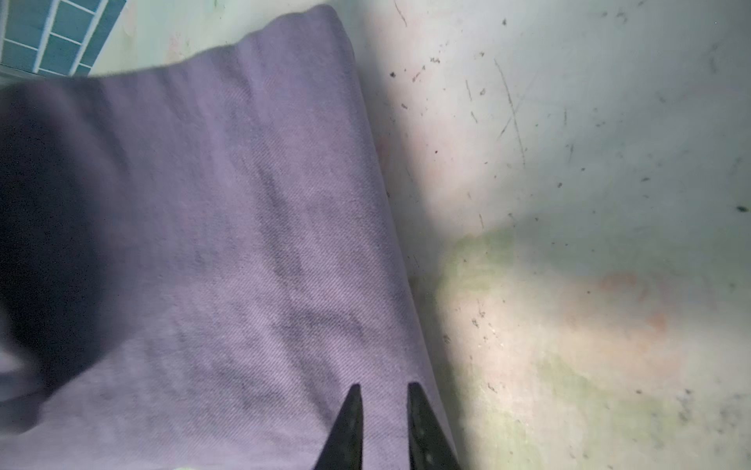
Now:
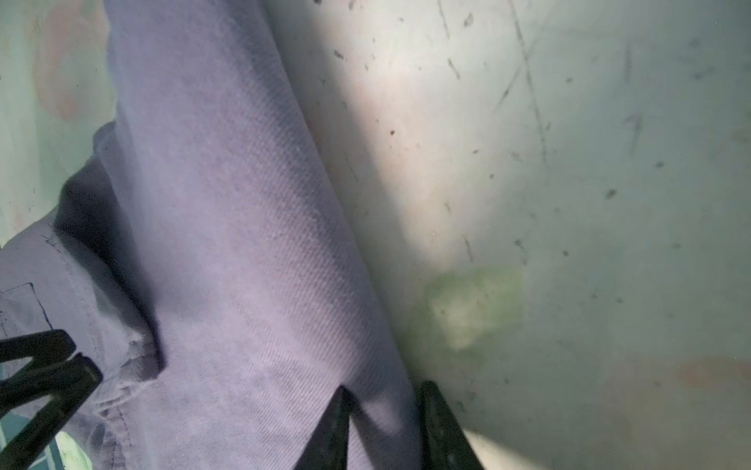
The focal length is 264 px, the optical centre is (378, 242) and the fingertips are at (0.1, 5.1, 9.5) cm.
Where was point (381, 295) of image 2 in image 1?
[425, 253]
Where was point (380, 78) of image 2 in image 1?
[430, 121]
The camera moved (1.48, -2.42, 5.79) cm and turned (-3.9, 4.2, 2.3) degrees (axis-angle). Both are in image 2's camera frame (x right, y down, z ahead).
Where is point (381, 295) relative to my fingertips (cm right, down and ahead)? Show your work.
In image 1: (425, 253)
Lens distortion: small
With the camera's turn undone = (425, 253) rotated by (3.9, -4.2, -2.3) degrees = (405, 234)
Disparity in y = 234 − 295 = -61 px
Pixels from centre = 234 − 242 = -8 px
Depth = (focal length × move down − pixels from centre × move ahead) / disparity = (264 × (-2.42) − (-8) × 5.79) / (-61) = (-638.88 − (-46.32)) / (-61) = -592.56 / (-61) = 9.7 cm
Right of the camera ≈ 0.1 cm
Down from the camera ≈ 1.8 cm
From the fingertips = (right, down, depth) − fingertips = (0.1, 1.8, 9.7) − (0.1, 5.1, 9.5) = (0.0, -3.3, 0.2) cm
If I closed now, would that point be between the fingertips? no
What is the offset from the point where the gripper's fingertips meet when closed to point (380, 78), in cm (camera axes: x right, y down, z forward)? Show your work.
In image 1: (430, 121)
Lens distortion: small
With the camera's turn undone = (430, 121) rotated by (3.9, -4.2, -2.3) degrees = (406, 98)
Disparity in x = 406 − 380 = 26 px
Pixels from centre = 406 − 378 = 28 px
Depth = (focal length × move right − pixels from centre × move ahead) / disparity = (264 × 1.48 − 28 × 5.79) / 26 = (390.72 − 162.12) / 26 = 228.6 / 26 = 8.8 cm
Right of the camera ≈ 0.1 cm
Down from the camera ≈ -5.1 cm
From the fingertips = (right, down, depth) − fingertips = (0.1, -5.1, 8.8) − (0.1, 5.1, 9.5) = (0.0, -10.2, -0.7) cm
If I closed now, would that point be between the fingertips? no
